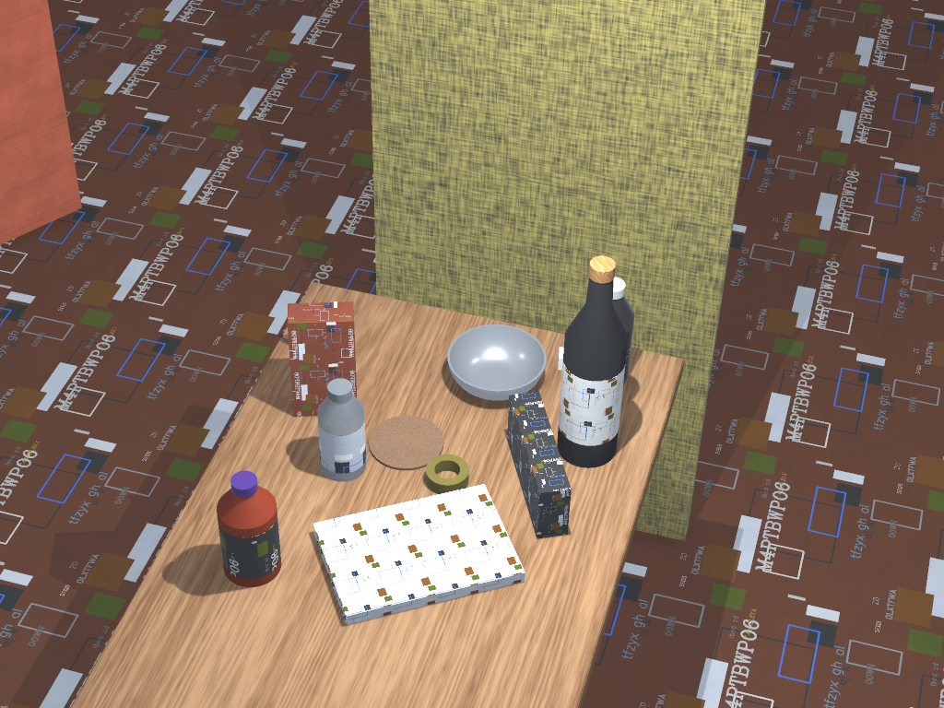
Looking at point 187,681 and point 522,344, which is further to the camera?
point 522,344

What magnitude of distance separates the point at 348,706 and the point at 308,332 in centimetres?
48.3

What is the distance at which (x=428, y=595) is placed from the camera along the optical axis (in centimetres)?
203.2

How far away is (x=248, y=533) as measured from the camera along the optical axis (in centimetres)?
199.4

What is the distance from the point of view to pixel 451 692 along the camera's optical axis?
1.95 m

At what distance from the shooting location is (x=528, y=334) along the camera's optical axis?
2.33 metres

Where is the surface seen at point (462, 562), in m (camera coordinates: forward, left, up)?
(2.069, 0.011, -0.246)

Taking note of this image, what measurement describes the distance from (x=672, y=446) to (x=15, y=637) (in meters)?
1.12

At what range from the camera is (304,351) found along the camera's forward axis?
219.4 cm

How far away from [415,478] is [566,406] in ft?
0.69

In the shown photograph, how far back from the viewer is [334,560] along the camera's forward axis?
2.07 metres

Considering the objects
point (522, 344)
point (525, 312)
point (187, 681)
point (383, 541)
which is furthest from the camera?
point (525, 312)

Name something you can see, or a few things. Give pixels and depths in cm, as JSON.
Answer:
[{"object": "bottle", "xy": [249, 532], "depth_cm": 199.3}]

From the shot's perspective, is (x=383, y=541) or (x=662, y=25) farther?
(x=662, y=25)

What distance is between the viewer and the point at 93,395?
327.6 cm

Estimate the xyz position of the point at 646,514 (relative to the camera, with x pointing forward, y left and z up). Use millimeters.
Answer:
(3017, -300, -277)

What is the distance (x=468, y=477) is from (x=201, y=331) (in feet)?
4.43

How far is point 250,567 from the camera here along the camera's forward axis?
203.3cm
